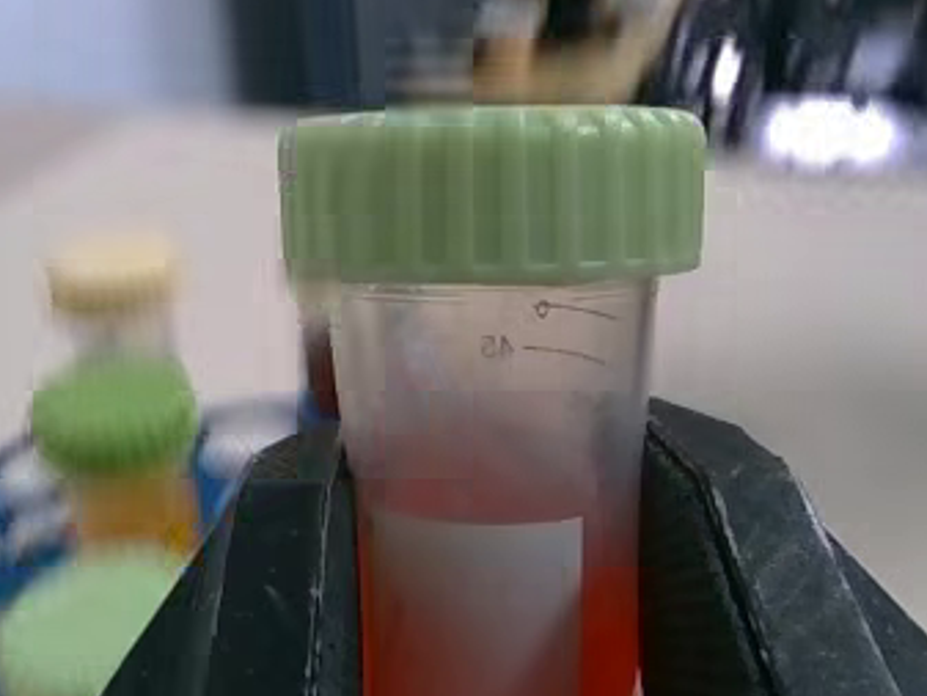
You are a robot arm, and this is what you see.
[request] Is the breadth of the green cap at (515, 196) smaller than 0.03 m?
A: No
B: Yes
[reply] B
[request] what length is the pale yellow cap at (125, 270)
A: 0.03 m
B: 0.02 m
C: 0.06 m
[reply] A
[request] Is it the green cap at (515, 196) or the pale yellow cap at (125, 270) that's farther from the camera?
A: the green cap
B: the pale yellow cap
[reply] B
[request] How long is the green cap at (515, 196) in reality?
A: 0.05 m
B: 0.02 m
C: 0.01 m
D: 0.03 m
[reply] D
